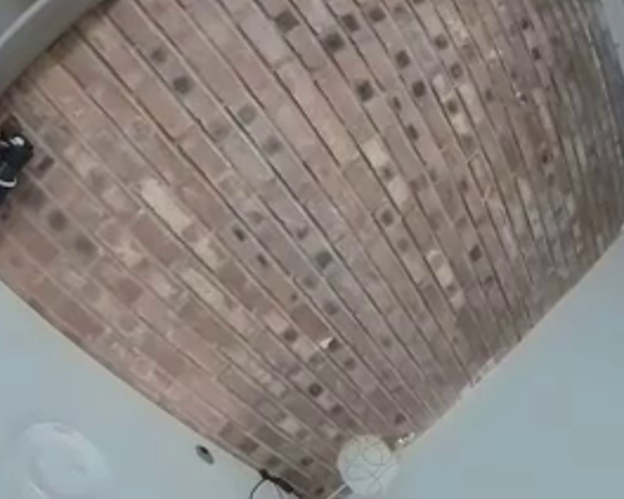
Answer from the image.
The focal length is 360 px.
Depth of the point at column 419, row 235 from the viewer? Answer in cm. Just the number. 86.9
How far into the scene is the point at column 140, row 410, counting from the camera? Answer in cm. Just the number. 67.1
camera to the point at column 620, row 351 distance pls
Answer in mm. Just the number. 890
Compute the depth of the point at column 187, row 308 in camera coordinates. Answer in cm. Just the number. 72.8
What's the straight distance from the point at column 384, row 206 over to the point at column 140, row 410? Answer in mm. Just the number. 700
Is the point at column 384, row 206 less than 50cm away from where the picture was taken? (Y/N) N
